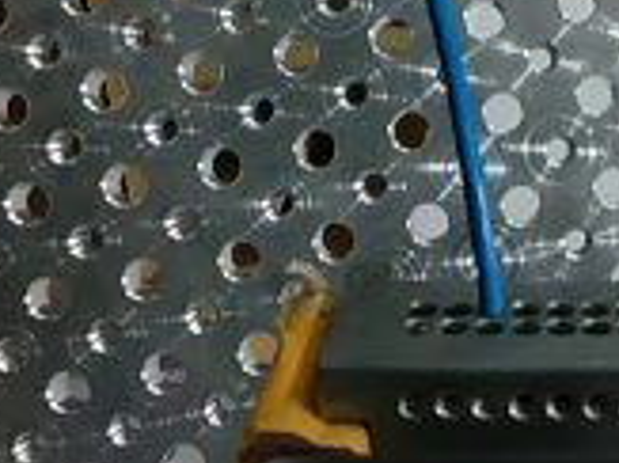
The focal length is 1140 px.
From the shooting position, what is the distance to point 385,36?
23.7 centimetres

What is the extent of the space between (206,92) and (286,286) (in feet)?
0.142

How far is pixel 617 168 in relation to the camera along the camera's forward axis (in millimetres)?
232

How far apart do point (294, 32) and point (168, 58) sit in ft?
0.086

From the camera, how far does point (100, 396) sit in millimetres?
251

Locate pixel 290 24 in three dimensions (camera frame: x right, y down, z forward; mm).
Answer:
(-4, -43, 239)

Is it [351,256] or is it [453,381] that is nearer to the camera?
[453,381]

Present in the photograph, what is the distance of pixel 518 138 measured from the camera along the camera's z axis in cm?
23.4

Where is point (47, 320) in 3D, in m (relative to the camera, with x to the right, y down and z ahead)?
(-0.053, 0.018, 0.252)

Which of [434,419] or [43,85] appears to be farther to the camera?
[43,85]

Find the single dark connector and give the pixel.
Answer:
(525,358)

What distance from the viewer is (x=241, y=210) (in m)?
0.244

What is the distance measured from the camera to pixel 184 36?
9.55 inches

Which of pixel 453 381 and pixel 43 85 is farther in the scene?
pixel 43 85

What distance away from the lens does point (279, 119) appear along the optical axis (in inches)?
9.50

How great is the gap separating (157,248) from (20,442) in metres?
0.049

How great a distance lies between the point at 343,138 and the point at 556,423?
0.133 metres

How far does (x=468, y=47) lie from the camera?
0.768 feet
